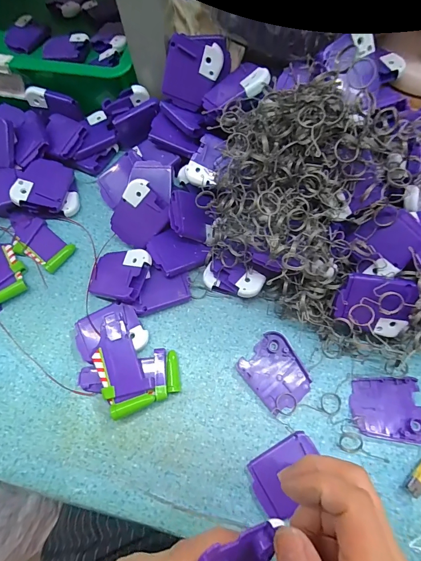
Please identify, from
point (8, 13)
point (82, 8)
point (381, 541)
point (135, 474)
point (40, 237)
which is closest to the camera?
point (381, 541)

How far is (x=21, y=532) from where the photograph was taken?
600 mm

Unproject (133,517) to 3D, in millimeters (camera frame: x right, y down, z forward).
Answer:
(-62, 191, 272)

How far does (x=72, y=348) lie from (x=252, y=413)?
0.591 ft

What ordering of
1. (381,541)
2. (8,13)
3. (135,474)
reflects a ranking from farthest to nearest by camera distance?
(8,13) → (135,474) → (381,541)

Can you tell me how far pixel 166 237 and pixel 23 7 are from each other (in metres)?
0.55

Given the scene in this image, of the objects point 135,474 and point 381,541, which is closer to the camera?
point 381,541

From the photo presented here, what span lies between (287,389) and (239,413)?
0.05 meters

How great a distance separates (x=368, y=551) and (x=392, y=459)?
14.2cm

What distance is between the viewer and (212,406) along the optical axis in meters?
0.30

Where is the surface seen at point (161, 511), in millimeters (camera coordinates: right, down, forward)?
(-40, 187, 273)

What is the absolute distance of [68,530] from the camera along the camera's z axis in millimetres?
411

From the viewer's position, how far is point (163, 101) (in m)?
0.36

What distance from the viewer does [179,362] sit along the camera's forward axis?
316 millimetres

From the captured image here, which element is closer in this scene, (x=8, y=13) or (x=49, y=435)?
(x=49, y=435)

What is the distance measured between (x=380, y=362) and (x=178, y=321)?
190mm

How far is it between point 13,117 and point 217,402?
388 millimetres

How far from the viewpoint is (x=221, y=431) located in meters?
0.29

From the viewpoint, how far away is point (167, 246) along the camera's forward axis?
340 mm

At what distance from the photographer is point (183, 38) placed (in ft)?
1.04

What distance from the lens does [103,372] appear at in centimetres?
30.2

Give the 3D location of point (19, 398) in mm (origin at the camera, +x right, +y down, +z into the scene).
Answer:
(-175, 108, 309)

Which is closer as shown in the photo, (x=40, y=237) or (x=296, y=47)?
(x=296, y=47)
